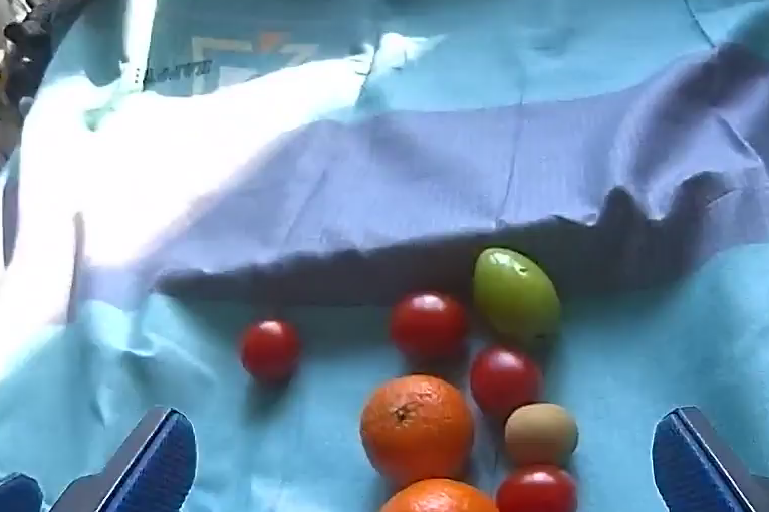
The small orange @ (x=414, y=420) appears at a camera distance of 21.4cm.
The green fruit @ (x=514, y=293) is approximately 3.4cm in width.
